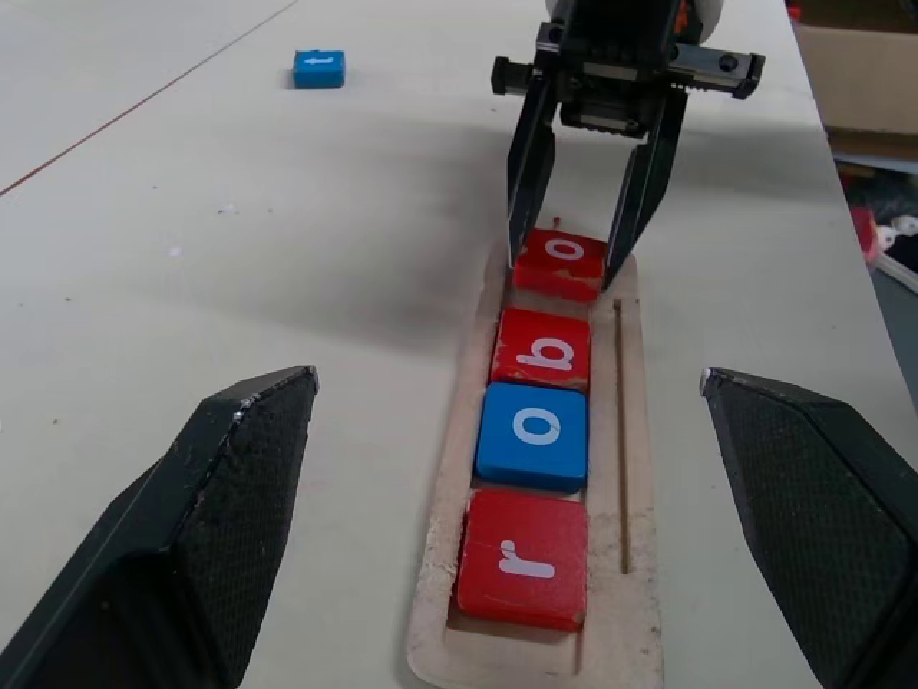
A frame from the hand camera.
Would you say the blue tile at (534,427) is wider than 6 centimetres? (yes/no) no
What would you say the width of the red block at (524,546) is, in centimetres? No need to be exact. 3 centimetres
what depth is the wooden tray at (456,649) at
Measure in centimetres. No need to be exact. It's about 13 centimetres away.
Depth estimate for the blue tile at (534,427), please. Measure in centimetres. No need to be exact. I'd say 17 centimetres.
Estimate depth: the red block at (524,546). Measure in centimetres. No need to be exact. The depth is 14 centimetres.
